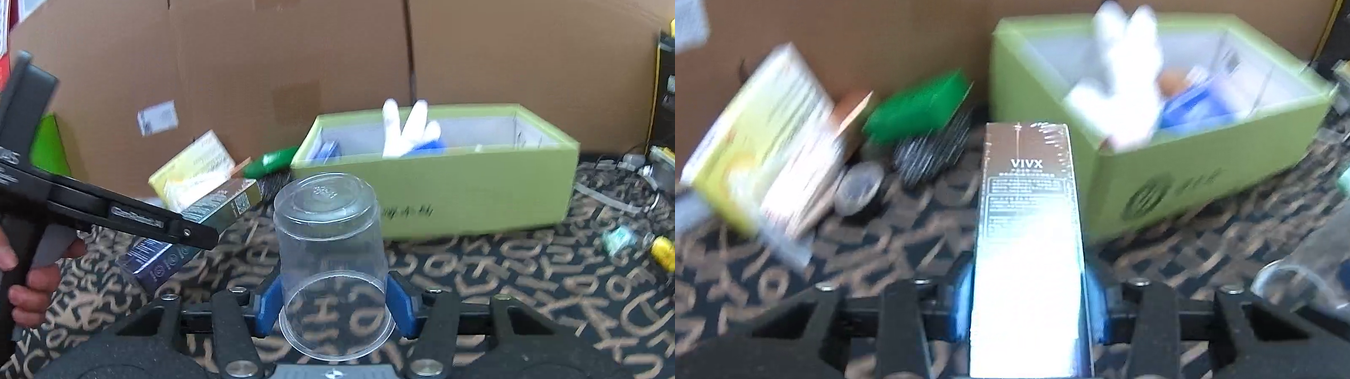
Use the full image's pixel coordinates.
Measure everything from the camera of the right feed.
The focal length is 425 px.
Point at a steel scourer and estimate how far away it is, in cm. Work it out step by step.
Position in the image: (928, 148)
Edges: (928, 133), (946, 170)
Apparent size = √((946 − 928)² + (170 − 133)²) = 41 px
Actual size ≈ 3.1 cm
Depth = focal length × actual size / apparent size = 425 × 3.1 / 41 = 32.1 cm
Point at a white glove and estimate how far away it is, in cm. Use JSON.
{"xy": [1117, 81], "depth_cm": 33.9}
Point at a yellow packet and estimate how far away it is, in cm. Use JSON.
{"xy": [762, 133], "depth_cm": 24.5}
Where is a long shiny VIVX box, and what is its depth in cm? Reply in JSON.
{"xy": [1026, 224], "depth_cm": 14.1}
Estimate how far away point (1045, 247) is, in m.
0.133
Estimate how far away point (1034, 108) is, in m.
0.289
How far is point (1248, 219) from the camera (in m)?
0.309
